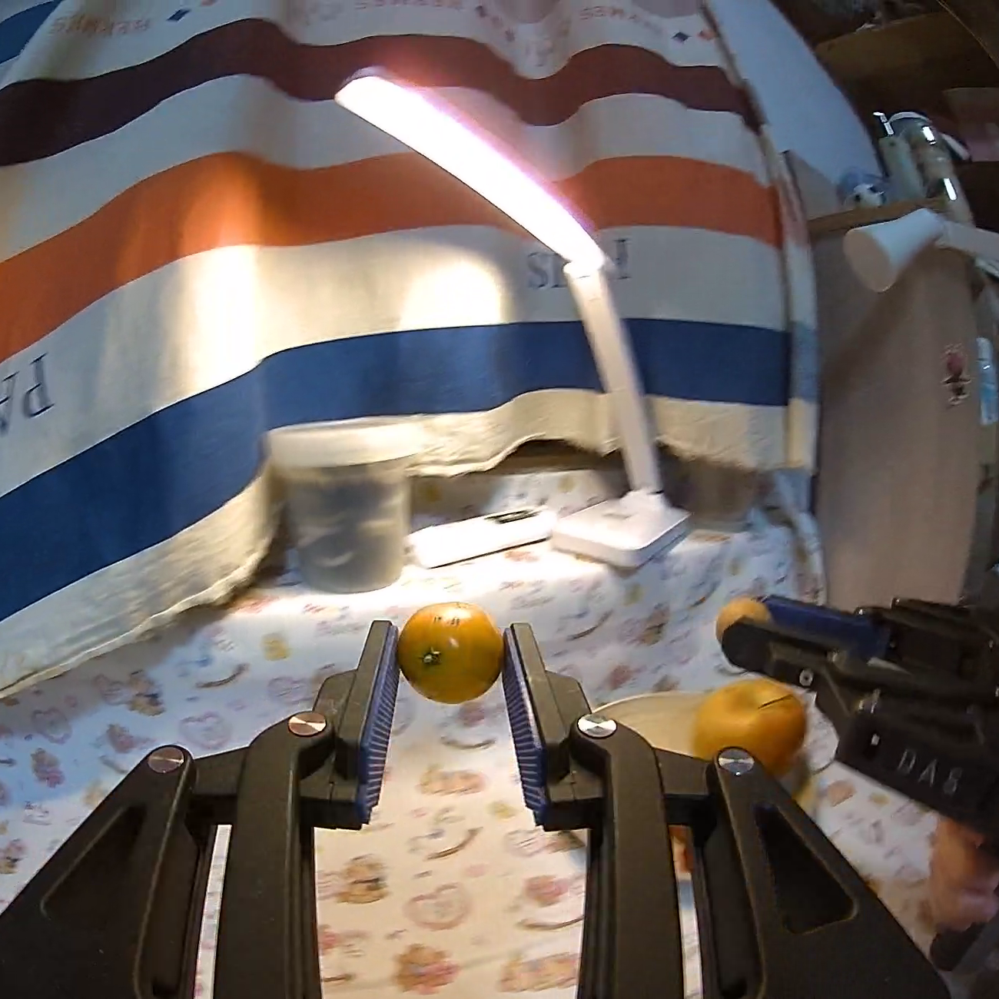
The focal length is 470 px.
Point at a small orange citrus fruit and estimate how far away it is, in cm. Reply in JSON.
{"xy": [449, 652], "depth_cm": 10.9}
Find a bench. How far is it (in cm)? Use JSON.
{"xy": [441, 820], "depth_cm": 26.8}
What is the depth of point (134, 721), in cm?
25.6
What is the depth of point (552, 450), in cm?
48.5
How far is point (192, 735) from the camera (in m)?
0.269
